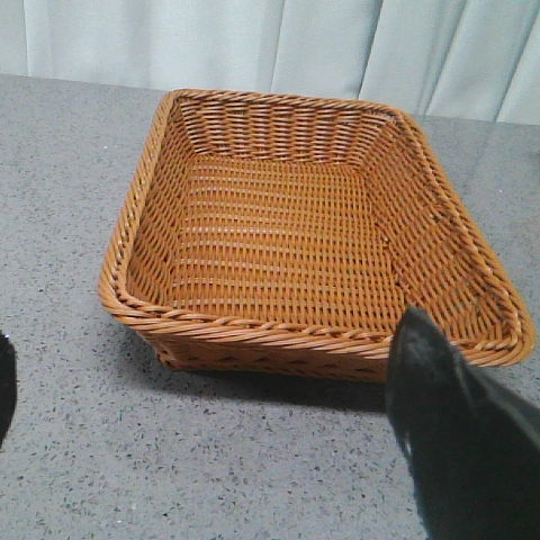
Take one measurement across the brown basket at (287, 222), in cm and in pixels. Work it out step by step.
Physical span ≈ 24.0 cm
Edges: (117, 224), (488, 247)
Apparent span = √((488 - 117)² + (247 - 224)²) = 372 px
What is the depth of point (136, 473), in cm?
28.4
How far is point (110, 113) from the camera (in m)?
0.648
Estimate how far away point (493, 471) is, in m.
0.077
